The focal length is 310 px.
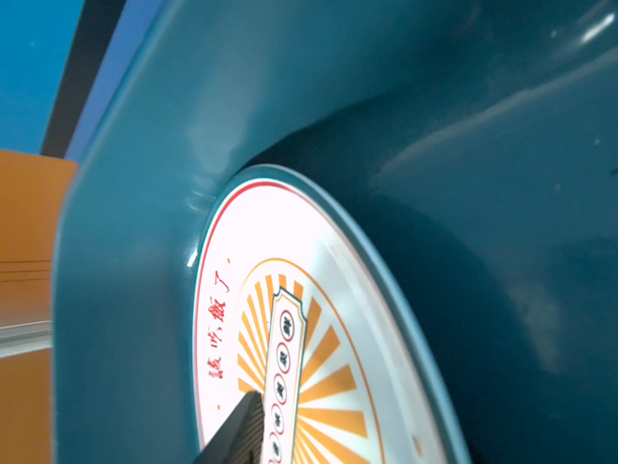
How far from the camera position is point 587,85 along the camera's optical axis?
61 millimetres

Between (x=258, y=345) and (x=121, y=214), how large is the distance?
8.7cm

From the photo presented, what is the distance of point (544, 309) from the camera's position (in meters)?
0.072

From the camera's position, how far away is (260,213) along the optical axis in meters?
0.128

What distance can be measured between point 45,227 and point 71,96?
0.543 ft

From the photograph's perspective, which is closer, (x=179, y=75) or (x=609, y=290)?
(x=609, y=290)

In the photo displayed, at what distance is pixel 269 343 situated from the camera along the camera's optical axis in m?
0.134

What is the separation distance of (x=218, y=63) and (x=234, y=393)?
14.1cm

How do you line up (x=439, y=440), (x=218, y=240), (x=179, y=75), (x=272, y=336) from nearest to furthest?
(x=439, y=440), (x=179, y=75), (x=272, y=336), (x=218, y=240)

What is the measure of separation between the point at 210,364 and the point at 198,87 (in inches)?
5.40

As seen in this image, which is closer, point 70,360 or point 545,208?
point 545,208

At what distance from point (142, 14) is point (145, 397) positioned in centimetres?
17.5

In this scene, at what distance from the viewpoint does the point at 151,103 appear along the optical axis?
9.4cm

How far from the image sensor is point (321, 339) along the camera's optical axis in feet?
0.333

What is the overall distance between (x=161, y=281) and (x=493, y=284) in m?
0.177

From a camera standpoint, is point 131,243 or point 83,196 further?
point 131,243

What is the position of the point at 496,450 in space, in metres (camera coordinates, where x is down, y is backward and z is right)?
(0.057, -0.080, 0.052)

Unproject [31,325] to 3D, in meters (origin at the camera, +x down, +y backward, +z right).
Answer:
(0.162, -0.620, -0.505)

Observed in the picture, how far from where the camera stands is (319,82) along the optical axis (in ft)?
0.279

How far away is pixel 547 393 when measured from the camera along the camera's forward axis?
72 mm

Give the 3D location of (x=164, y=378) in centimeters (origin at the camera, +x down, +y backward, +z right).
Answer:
(8.0, -18.8, -8.2)

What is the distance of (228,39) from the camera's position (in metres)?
0.074

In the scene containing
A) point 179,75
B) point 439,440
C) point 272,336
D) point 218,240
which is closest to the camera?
point 439,440
